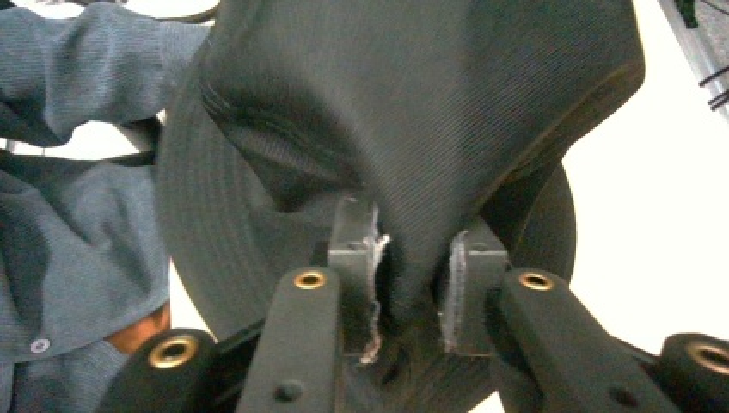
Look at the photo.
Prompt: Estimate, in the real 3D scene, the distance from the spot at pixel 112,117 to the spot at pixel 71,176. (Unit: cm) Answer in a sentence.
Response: The distance separating the spot at pixel 112,117 and the spot at pixel 71,176 is roughly 9.7 cm.

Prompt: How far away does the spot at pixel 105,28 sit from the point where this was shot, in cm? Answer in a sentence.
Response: From where the picture was taken, the spot at pixel 105,28 is about 34.9 cm away.

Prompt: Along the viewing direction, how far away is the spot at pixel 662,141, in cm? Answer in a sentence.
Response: In camera coordinates, the spot at pixel 662,141 has a depth of 39.4 cm.

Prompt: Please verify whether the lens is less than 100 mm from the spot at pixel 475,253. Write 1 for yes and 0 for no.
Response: 1

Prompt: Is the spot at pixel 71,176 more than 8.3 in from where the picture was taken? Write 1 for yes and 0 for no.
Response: 1

